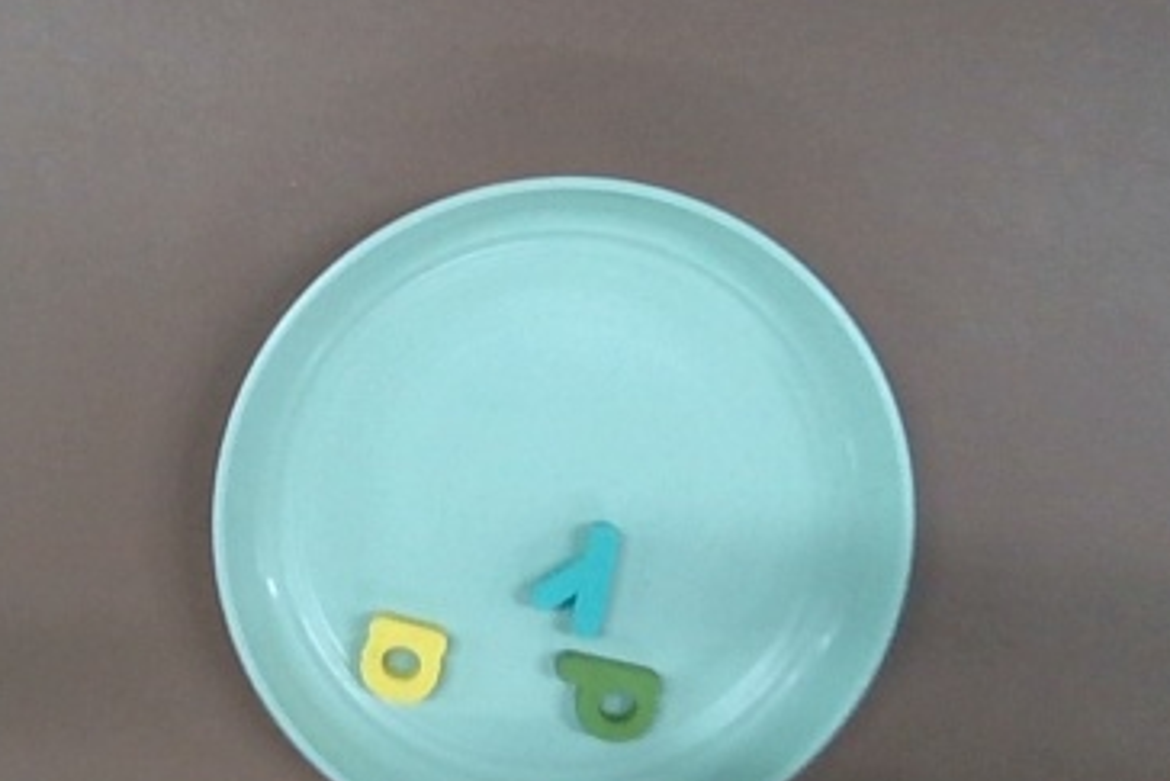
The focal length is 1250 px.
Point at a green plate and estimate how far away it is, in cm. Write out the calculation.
Pixel: (705, 310)
Edges: (213, 520), (914, 520)
Size in pixels = 914 − 213 = 701 px
Real size ≈ 19.9 cm
Depth = focal length × real size ÷ size in pixels = 1250 × 19.9 ÷ 701 = 35.5 cm
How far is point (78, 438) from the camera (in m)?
0.378
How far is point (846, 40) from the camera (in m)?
0.356
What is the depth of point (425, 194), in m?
0.365
